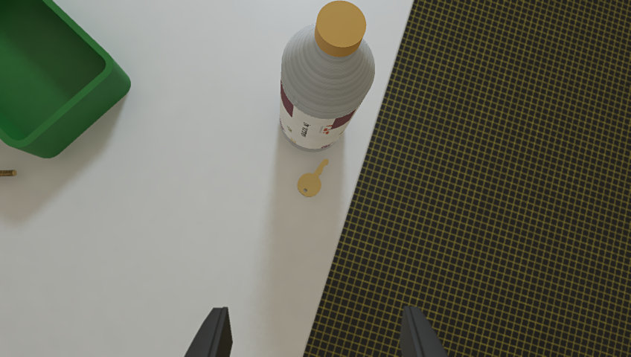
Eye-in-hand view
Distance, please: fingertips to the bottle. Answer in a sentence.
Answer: The bottle sits 18 centimeters from the gripper's fingertips.
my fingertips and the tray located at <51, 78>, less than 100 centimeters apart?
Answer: Yes
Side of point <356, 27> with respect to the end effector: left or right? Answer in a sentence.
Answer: From the hand's current position, point <356, 27> is to the right.
